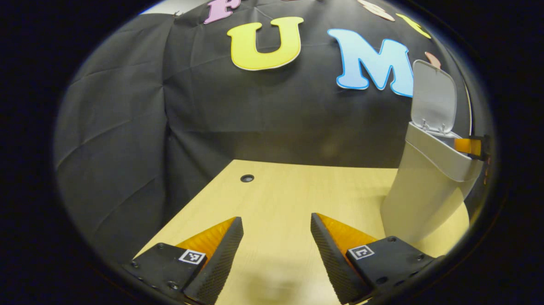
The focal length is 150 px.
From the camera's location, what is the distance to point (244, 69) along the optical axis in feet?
1.652

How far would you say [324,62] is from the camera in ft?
1.386

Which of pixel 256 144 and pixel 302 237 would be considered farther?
pixel 256 144

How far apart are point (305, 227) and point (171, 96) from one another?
945 millimetres

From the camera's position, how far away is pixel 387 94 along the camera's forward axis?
1.278 ft

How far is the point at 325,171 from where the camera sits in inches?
23.21

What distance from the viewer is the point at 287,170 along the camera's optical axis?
613mm

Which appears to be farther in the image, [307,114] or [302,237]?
[307,114]

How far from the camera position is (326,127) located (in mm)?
522

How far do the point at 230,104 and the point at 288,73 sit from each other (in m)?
0.282

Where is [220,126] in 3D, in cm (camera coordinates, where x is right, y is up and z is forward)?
(-23.2, 13.7, 63.5)

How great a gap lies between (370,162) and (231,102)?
65.4 centimetres

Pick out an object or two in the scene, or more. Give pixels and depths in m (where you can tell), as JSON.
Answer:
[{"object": "bare tabletop", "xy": [292, 191], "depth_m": 0.487}, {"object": "bin", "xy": [420, 191]}]

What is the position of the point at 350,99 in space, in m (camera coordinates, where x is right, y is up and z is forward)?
(0.286, 0.219, 0.453)

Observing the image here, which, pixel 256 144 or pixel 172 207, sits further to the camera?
pixel 172 207

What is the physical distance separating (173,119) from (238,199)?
65.2cm

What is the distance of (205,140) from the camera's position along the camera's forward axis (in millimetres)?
691

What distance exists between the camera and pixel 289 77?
0.481 meters
